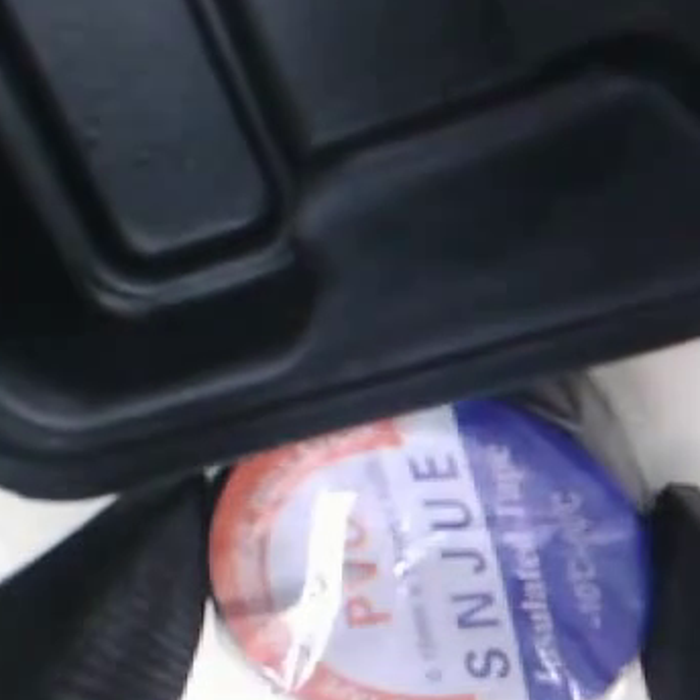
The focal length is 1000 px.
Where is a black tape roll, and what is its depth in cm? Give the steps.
Location: (430, 568)
Edge pixels: (229, 633), (640, 530)
Apparent size = sqrt((640 - 229)**2 + (633 - 530)**2) = 424 px
Real size ~ 4.6 cm
Depth = focal length * real size / apparent size = 1000 * 4.6 / 424 = 10.8 cm
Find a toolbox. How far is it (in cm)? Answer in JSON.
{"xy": [371, 153], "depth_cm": 9.4}
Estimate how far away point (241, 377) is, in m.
0.099
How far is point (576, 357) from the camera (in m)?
0.090
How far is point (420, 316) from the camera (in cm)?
9.3
